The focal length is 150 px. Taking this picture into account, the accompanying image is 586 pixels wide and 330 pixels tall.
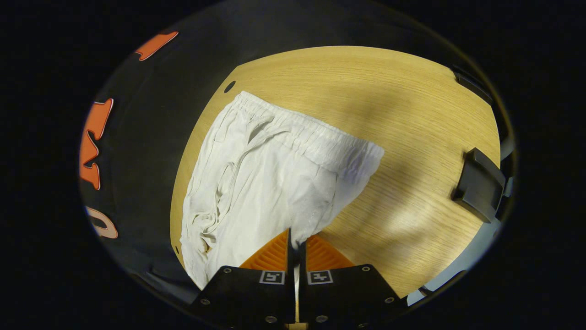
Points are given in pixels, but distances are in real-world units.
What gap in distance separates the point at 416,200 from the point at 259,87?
1.109ft

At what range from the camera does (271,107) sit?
0.207 metres

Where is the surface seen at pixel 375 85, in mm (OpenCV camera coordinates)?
(100, -115, 132)

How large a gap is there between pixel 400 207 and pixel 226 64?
28.27 inches

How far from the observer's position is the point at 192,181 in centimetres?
31.9

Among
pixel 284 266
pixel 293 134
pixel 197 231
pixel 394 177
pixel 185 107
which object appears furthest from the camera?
pixel 185 107

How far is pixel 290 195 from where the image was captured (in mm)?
154

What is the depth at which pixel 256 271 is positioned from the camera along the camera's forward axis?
6.2 centimetres

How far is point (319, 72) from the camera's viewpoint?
0.184 metres

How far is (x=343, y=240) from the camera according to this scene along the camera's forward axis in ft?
0.390

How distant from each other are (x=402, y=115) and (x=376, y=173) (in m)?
0.077

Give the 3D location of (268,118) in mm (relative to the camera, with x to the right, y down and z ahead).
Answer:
(-38, -83, 198)

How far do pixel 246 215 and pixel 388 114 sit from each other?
0.727ft

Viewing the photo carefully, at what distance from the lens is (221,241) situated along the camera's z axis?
0.200m

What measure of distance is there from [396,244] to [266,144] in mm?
199

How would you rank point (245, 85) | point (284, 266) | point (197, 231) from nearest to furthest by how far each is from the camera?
point (284, 266)
point (197, 231)
point (245, 85)

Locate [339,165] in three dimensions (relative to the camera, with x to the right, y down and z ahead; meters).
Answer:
(0.042, -0.003, 0.133)

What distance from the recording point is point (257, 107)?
223 mm

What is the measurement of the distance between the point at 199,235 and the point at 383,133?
1.186ft

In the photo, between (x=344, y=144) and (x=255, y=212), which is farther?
(x=255, y=212)

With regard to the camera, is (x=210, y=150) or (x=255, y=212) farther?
(x=210, y=150)

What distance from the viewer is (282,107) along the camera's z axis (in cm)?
20.4

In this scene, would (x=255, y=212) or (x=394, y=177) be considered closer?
(x=394, y=177)
